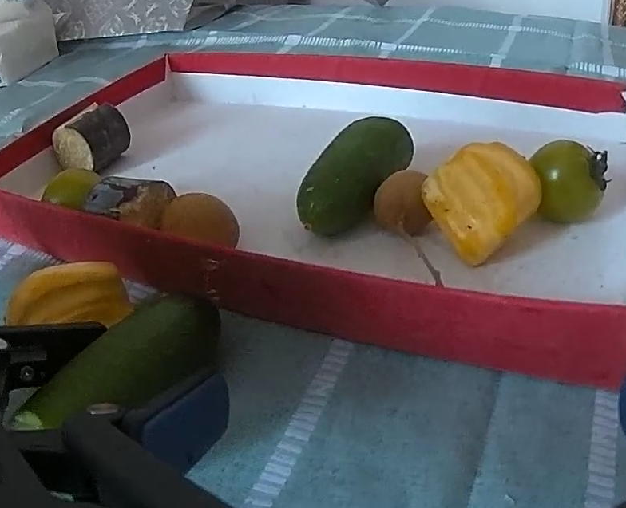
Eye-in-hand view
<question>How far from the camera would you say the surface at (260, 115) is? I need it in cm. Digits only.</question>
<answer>36.5</answer>
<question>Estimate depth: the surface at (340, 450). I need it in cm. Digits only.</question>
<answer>16.6</answer>
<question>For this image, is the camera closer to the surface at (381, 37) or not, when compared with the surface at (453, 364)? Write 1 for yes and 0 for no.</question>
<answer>0</answer>
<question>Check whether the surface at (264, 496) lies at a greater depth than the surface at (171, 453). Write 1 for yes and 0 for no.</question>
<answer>1</answer>
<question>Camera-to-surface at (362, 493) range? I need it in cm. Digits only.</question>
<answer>15.3</answer>
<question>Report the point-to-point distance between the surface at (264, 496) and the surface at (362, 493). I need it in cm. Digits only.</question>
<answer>2.7</answer>
